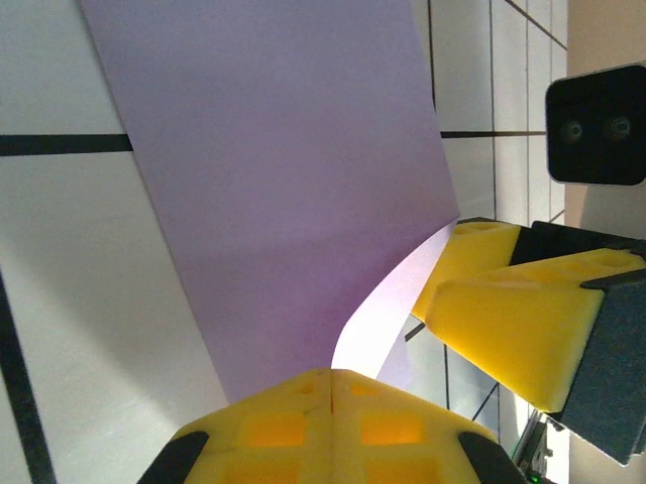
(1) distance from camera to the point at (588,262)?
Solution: ~4.6 in
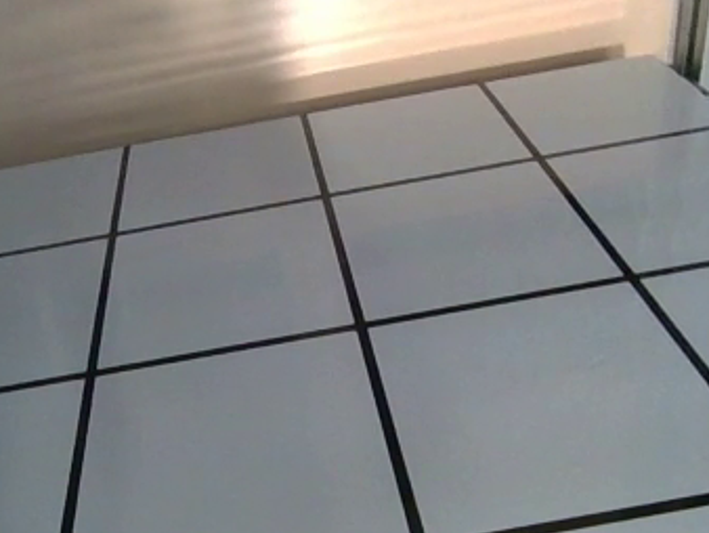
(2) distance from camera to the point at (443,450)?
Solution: ~9.9 in
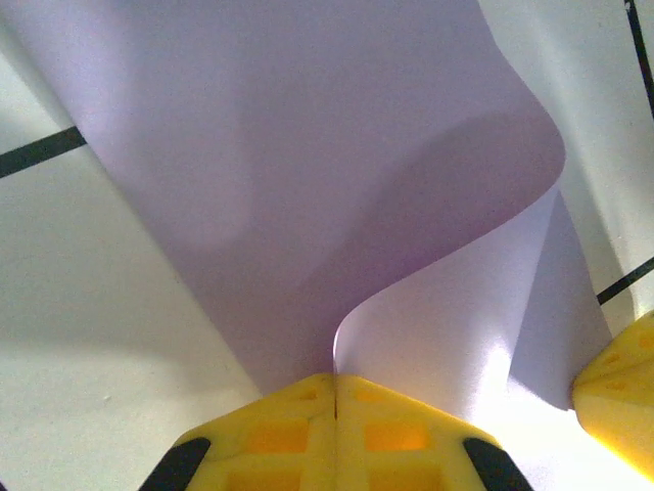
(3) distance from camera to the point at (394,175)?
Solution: ~4.0 in
